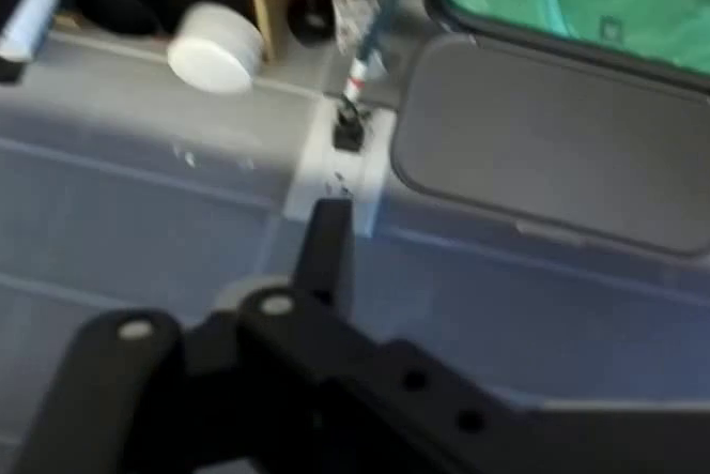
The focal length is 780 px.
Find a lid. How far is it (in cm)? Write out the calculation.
Position in the image: (566, 144)
Endpoints: (551, 226), (592, 65)
Size in the image = sqrt((592 - 551)**2 + (226 - 65)**2) = 166 px
Actual size ~ 11.4 cm
Distance from the camera = focal length * actual size / size in the image = 780 * 11.4 / 166 = 53.6 cm
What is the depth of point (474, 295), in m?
0.595
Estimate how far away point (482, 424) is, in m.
0.085
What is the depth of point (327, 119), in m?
0.634
